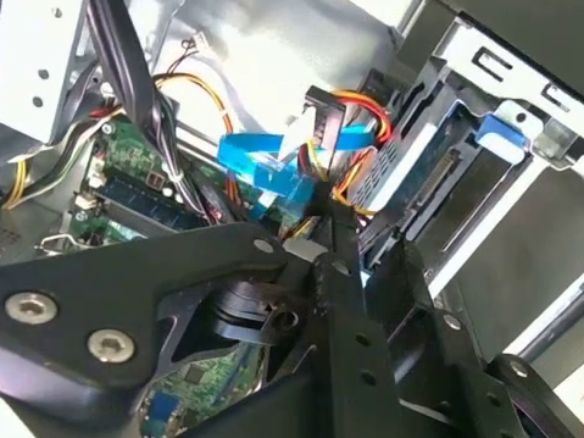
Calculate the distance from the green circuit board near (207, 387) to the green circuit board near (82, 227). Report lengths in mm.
~174 mm.
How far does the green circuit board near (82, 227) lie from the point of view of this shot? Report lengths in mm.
~347 mm.
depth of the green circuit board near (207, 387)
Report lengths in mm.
~433 mm.
